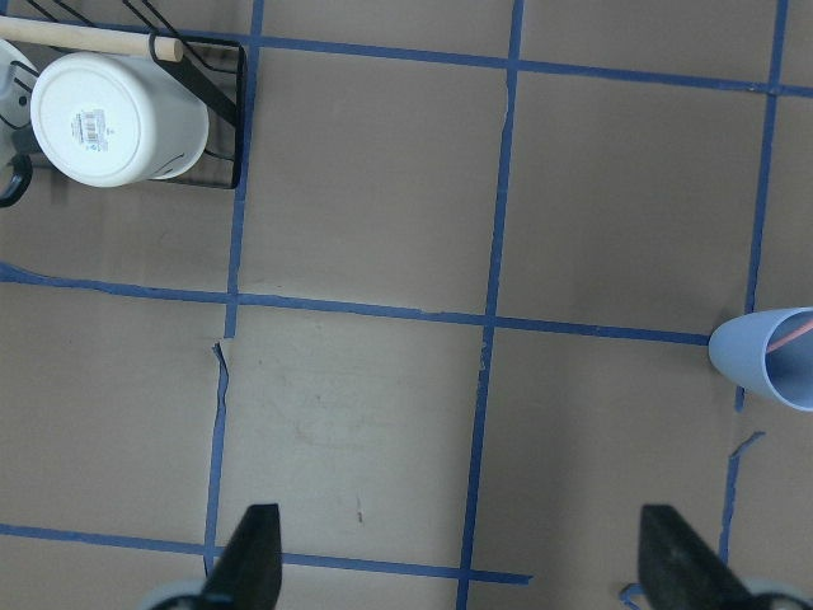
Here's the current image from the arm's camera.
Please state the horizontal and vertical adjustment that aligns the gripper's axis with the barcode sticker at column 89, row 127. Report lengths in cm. left by 22.9, then up by 15.0
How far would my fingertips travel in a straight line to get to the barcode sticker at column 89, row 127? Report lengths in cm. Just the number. 37.1
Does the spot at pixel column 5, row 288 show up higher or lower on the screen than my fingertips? higher
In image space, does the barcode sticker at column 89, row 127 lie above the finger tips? yes
